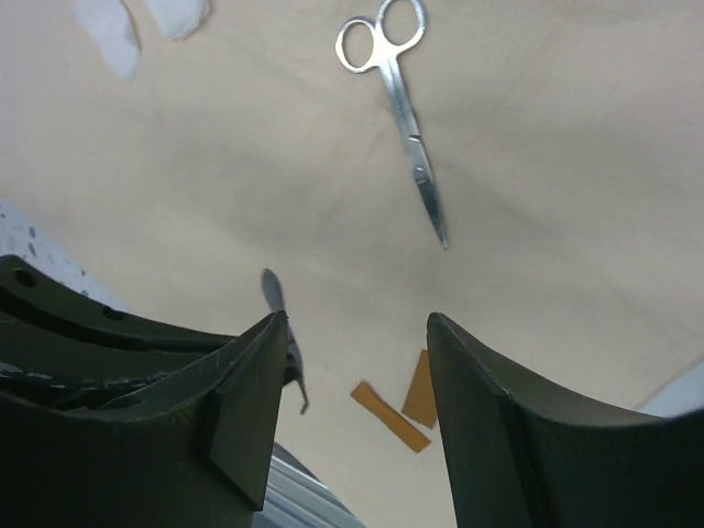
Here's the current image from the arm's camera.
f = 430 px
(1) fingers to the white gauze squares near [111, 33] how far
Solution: 32.5 cm
